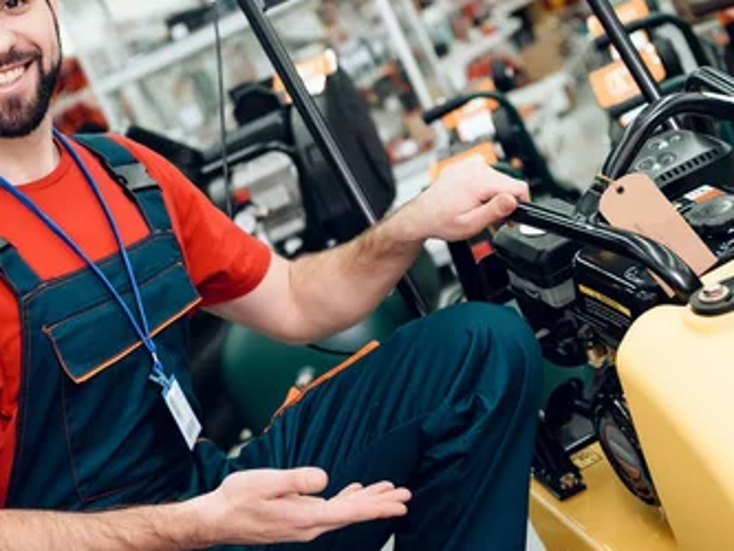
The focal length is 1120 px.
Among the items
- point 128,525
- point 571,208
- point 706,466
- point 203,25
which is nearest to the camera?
point 706,466

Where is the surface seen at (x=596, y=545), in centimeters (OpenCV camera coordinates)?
(30, 36, 152)

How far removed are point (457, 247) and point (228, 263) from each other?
377 mm

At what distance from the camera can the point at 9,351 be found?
141cm

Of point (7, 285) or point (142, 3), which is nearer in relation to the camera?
point (7, 285)

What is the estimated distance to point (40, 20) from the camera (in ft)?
5.18

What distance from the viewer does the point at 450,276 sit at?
4000mm

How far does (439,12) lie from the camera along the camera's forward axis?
21.4 feet

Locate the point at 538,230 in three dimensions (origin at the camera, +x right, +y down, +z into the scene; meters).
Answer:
(0.24, -0.06, 1.57)

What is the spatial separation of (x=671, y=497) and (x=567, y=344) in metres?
0.57

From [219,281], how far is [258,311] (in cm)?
9

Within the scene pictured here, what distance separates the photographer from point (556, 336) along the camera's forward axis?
5.70ft

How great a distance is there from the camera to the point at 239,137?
336 centimetres

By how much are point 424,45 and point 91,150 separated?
12.3ft

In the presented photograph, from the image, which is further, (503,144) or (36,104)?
(503,144)

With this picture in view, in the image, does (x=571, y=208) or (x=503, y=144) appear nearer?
(x=571, y=208)

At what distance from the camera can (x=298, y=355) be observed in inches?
119

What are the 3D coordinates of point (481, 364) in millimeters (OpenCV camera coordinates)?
(156, 121, 1546)

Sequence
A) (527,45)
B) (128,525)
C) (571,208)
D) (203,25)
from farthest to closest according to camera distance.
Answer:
(527,45) → (203,25) → (571,208) → (128,525)

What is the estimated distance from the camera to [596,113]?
498 centimetres

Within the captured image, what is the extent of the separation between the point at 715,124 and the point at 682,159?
71 centimetres

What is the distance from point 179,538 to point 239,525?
3.1 inches

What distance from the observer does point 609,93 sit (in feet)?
9.73
